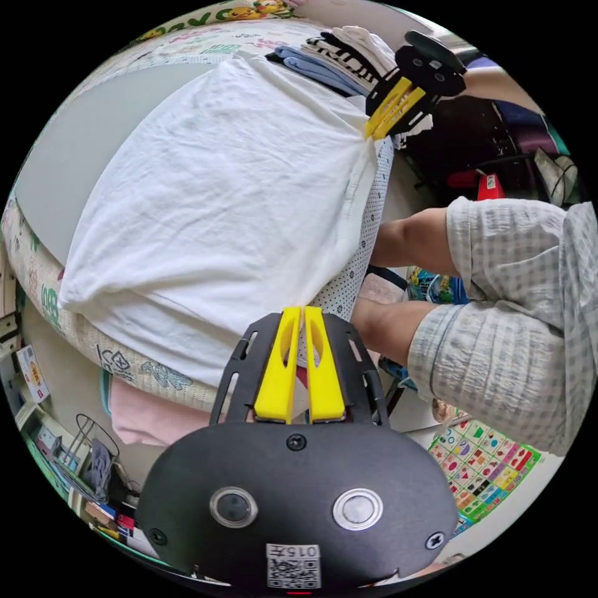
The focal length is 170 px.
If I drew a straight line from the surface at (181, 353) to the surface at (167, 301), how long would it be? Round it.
About 0.08 m
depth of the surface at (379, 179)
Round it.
About 0.29 m
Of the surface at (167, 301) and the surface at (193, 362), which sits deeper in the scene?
The surface at (193, 362)
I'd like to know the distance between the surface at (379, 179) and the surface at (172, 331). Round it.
About 0.46 m
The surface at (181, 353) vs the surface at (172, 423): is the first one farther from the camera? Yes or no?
No
